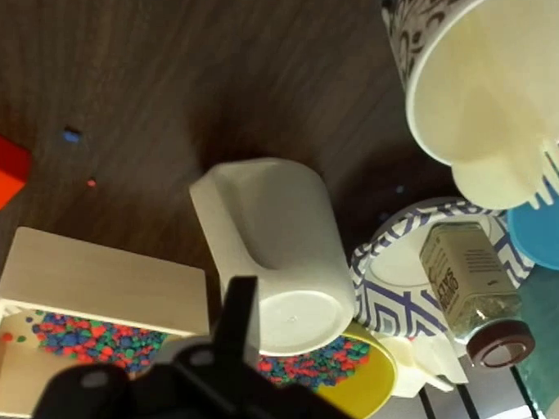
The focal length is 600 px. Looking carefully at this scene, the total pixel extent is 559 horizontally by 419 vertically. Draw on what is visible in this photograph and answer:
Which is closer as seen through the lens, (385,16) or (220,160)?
(385,16)

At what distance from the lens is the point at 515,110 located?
0.920 ft

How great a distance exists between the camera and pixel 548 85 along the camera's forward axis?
27.1cm

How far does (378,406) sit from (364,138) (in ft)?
0.837

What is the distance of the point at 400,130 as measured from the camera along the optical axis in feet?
1.322

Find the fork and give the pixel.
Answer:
(552,177)

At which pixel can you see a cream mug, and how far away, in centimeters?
[282,241], 34.9 centimeters

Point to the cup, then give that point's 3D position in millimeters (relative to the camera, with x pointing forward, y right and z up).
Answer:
[429,0], at (241, 61, 84)

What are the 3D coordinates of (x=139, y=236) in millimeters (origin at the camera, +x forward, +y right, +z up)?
(439, -100, -19)

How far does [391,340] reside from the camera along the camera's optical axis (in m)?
0.526

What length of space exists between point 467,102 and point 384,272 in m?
0.234

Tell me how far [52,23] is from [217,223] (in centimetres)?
13.5

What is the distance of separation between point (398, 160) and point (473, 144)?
0.487 ft

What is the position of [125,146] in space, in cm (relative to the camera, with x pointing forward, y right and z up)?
(38.3, -9.6, 3.9)

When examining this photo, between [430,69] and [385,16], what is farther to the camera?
[385,16]

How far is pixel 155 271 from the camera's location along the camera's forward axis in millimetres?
445

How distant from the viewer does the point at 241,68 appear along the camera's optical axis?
0.355 metres

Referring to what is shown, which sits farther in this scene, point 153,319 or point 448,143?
point 153,319

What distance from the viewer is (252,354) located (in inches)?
5.36

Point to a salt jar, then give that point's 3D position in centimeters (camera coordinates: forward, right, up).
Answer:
[471, 274], at (41.8, 13.6, -4.6)

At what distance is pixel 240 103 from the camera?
1.222ft
